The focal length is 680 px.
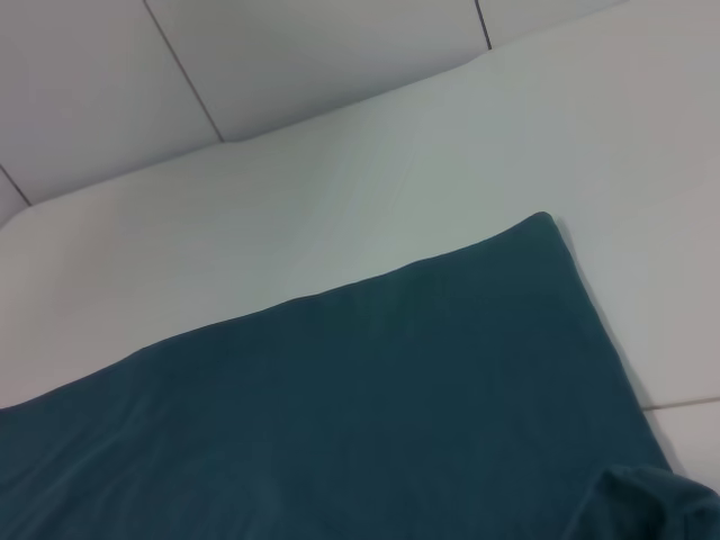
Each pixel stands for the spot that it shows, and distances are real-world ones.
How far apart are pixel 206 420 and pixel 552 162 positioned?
35.0 cm

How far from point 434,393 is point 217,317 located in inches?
10.09

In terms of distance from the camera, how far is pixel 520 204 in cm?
55.4

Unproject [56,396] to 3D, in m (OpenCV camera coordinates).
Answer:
(-0.270, 0.109, 0.599)

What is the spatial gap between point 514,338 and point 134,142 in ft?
2.49

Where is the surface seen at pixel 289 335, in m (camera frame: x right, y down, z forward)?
(-0.060, 0.050, 0.534)

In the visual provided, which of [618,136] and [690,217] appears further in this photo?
[618,136]

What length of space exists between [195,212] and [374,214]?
0.937 ft

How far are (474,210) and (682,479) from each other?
1.067 feet

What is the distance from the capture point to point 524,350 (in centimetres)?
41.8

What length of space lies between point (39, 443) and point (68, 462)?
1.98 inches

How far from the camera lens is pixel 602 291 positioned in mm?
436

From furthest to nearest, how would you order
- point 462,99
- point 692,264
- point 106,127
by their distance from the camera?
point 106,127 → point 462,99 → point 692,264

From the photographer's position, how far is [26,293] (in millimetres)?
845

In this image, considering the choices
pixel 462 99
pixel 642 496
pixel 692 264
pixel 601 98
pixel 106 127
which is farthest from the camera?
pixel 106 127

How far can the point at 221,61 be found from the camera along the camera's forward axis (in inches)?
34.94

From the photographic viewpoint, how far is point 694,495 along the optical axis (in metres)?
0.27

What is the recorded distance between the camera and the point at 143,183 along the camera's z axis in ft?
3.25

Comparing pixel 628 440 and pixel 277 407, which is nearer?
pixel 628 440

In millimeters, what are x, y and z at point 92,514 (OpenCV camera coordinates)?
(-182, 162, 458)

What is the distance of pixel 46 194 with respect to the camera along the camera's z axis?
1.14m

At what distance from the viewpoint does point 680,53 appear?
2.094ft
